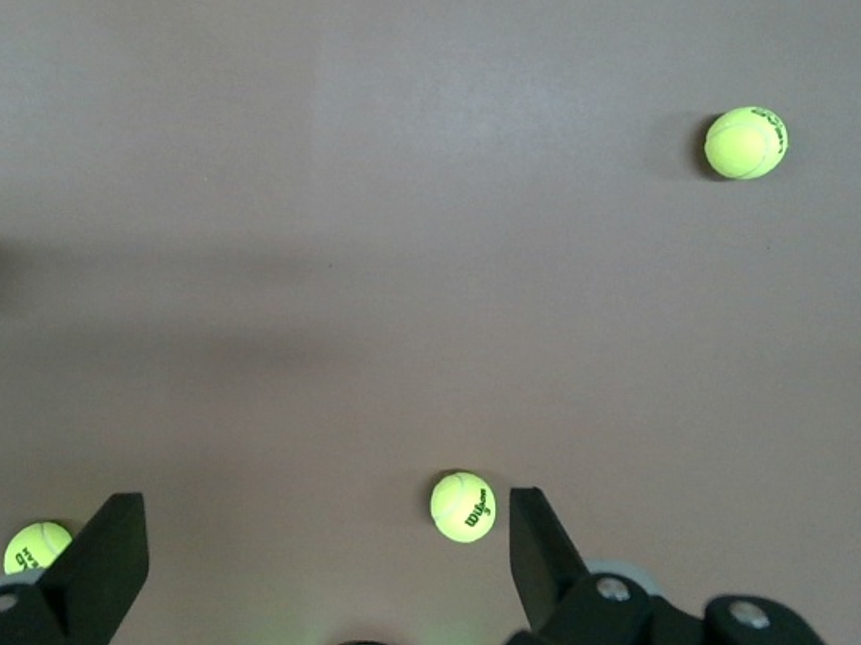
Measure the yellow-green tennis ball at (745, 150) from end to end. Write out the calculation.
Physical size ~ 6.6 cm
Endpoints: (745, 107), (745, 179)
Size in the image = 179 - 107 = 72 px
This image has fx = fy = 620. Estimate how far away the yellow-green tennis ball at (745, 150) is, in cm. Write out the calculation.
Distance from the camera = focal length * physical size / size in the image = 620 * 6.6 / 72 = 56.8 cm
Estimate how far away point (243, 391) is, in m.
0.67
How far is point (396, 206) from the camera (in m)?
0.63
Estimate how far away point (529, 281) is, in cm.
64.3
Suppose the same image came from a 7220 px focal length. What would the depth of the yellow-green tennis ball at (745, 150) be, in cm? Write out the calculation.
Distance from the camera = focal length * physical size / size in the image = 7220 * 6.6 / 72 = 661.8 cm
